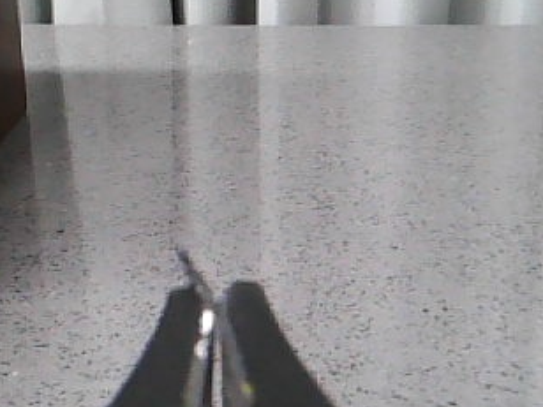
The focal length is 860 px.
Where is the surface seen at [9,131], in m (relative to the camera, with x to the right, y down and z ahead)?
(-0.155, -0.042, 0.502)

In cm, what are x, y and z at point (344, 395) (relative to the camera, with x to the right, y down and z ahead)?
(2.3, 6.0, 28.5)

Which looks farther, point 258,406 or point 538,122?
point 538,122

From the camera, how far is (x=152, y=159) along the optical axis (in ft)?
1.534

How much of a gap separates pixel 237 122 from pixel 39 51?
0.230 metres

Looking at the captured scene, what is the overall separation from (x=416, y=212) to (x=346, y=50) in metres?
0.294

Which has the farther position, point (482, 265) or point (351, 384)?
point (482, 265)

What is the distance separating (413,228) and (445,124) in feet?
0.474

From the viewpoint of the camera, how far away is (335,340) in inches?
12.31

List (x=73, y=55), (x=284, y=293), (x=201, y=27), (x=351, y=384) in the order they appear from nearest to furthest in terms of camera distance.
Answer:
(x=351, y=384), (x=284, y=293), (x=73, y=55), (x=201, y=27)

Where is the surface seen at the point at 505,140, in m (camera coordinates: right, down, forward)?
(0.131, -0.036, 0.497)

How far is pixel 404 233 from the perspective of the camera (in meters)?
0.388

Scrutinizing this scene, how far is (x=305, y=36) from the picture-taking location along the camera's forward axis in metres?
0.716

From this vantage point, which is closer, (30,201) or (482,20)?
(30,201)

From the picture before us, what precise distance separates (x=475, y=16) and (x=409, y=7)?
0.215ft

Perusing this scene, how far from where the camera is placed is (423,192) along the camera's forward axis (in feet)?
1.402

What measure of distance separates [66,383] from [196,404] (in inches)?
8.49

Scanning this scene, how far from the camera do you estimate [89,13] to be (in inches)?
29.65

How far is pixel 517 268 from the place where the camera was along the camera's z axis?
1.178ft

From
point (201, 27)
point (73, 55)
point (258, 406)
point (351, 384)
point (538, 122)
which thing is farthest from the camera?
point (201, 27)

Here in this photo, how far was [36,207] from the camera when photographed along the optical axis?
1.342 ft

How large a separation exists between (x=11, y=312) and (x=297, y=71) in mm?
349

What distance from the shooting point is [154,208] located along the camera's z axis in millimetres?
410
